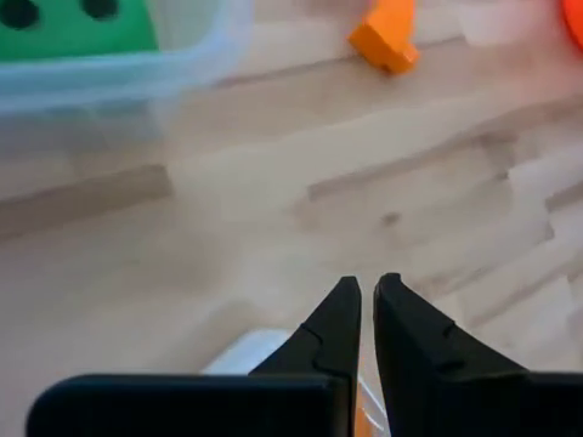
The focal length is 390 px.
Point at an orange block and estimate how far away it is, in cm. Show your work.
Position in the image: (380, 38)
Edges: (350, 40), (410, 35)
Apparent size = sqrt((410 - 350)**2 + (40 - 35)**2) = 60 px
Real size ~ 5.1 cm
Distance from the camera = focal length * real size / apparent size = 390 * 5.1 / 60 = 33.1 cm
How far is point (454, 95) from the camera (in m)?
0.39
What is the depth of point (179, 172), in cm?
27.2
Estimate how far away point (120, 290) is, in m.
0.25
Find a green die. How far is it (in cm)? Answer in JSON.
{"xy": [11, 29], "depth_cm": 17.0}
